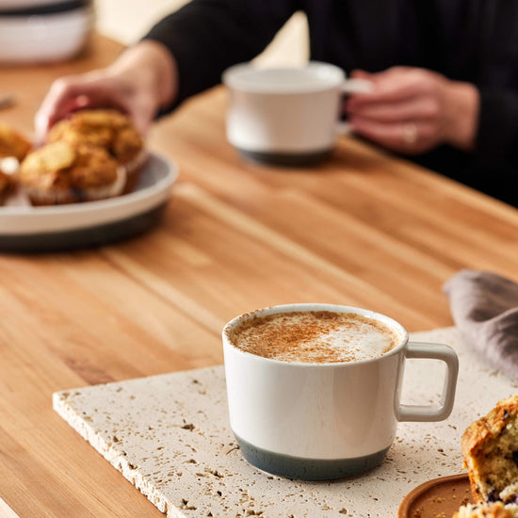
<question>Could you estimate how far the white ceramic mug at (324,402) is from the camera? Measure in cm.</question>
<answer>about 71.5 cm</answer>
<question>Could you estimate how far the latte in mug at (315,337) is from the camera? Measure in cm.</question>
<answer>about 74.2 cm</answer>
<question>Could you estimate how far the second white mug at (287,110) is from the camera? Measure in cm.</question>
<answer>about 119.1 cm</answer>
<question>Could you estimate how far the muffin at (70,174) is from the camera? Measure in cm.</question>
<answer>about 103.4 cm</answer>
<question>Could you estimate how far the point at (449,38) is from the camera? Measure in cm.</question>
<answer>about 143.0 cm</answer>
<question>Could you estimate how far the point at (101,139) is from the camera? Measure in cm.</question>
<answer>about 108.8 cm</answer>
